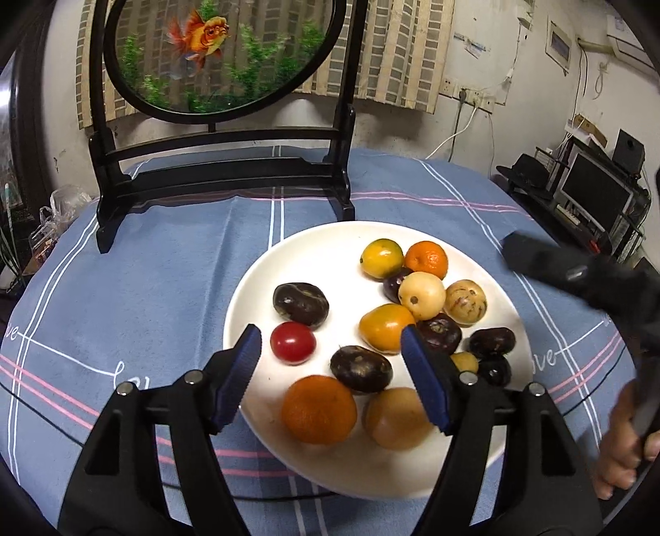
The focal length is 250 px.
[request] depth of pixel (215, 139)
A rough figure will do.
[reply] Around 0.27 metres
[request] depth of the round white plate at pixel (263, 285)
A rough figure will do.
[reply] Around 0.20 metres
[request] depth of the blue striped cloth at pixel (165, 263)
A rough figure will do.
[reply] Around 0.23 metres
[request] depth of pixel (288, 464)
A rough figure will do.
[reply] Around 0.10 metres
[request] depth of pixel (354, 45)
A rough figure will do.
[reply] Around 0.22 metres
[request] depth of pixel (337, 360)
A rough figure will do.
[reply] Around 0.15 metres
